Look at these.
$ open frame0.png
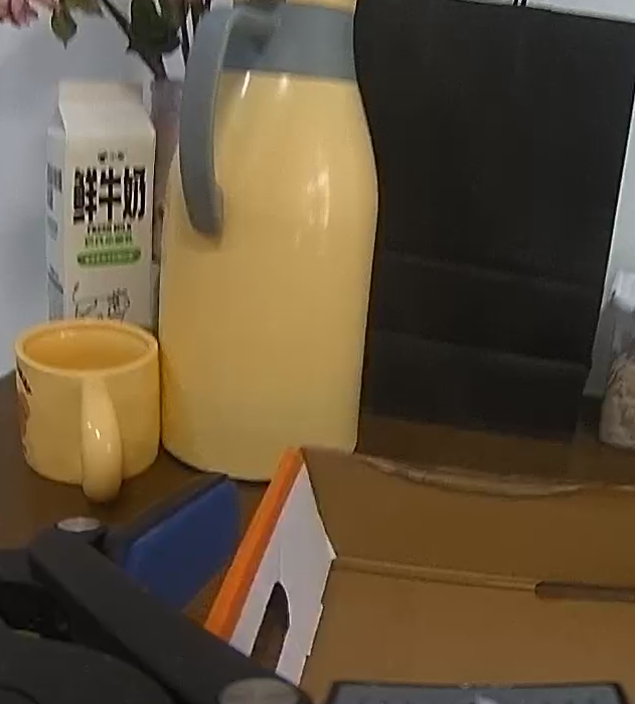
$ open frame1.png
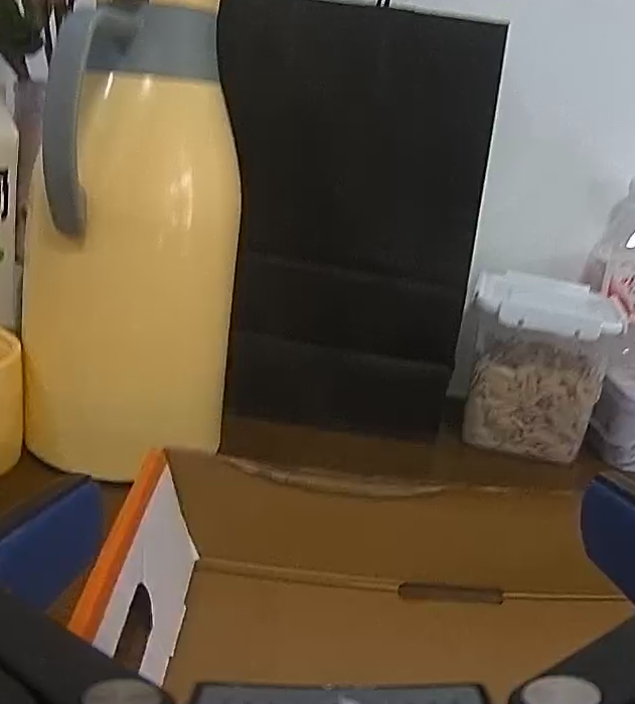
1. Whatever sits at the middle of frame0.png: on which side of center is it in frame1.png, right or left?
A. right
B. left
B
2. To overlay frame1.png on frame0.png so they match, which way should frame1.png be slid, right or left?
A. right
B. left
A
